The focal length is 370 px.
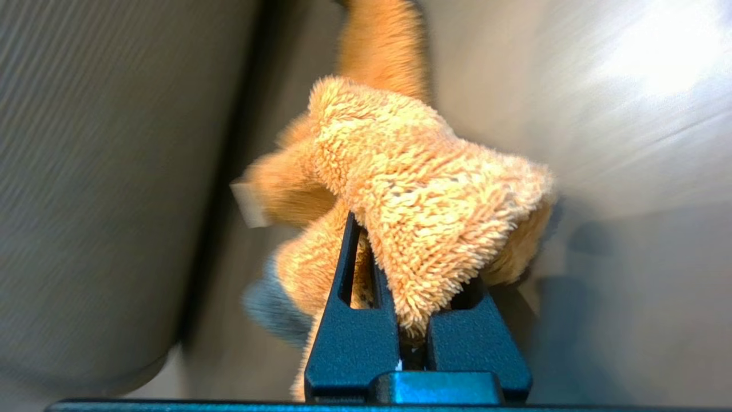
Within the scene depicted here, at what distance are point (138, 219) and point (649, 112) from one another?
264 mm

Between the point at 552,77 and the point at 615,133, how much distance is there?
0.98 inches

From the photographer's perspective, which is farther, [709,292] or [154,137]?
[154,137]

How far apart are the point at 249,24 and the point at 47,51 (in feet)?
0.314

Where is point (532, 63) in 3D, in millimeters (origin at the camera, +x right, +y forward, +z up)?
(49, 109, 43)

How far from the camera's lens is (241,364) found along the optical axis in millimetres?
241

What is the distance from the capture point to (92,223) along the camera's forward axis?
225mm

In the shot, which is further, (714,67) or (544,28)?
(544,28)

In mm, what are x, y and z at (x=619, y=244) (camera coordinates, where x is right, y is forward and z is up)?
(60, 88, -9)

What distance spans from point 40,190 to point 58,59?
0.240 ft

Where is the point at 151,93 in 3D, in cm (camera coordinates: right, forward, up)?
(-11.6, 20.1, 6.2)

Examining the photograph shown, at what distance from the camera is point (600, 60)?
93 millimetres

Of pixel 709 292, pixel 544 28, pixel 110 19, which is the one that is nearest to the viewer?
pixel 709 292

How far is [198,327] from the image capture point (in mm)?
312

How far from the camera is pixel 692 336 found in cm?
7.8

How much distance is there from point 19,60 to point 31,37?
0.47 inches

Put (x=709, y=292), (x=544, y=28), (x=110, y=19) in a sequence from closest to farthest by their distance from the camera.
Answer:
(x=709, y=292)
(x=544, y=28)
(x=110, y=19)

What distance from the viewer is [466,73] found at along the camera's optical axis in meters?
0.127

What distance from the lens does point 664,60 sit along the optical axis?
3.32 inches

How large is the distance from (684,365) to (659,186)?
3.8 cm

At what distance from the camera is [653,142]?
3.30 inches

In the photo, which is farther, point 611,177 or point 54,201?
point 54,201

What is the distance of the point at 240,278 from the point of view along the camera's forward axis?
0.252m
